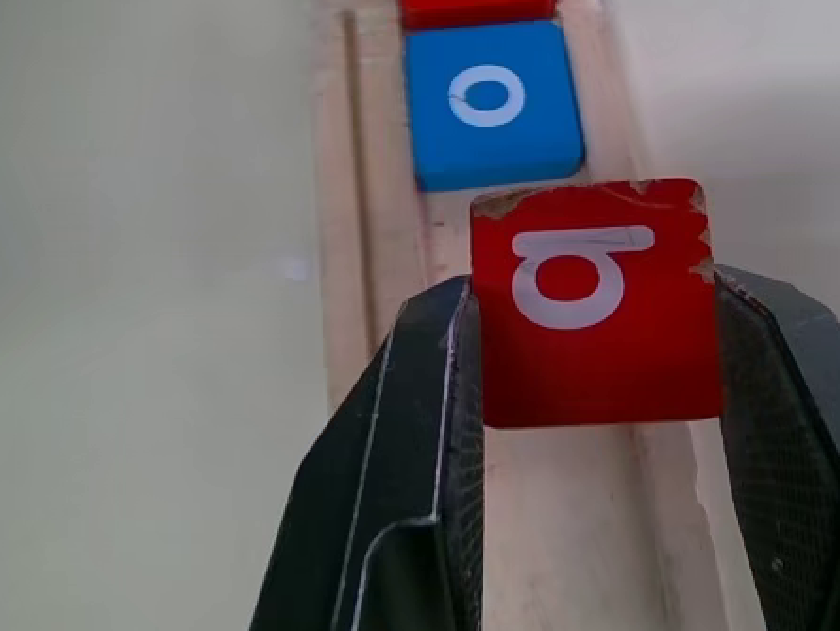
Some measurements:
The estimated width of the blue block is 3.2 cm.
The distance from the camera to the blue block comes out to 14.4 cm.
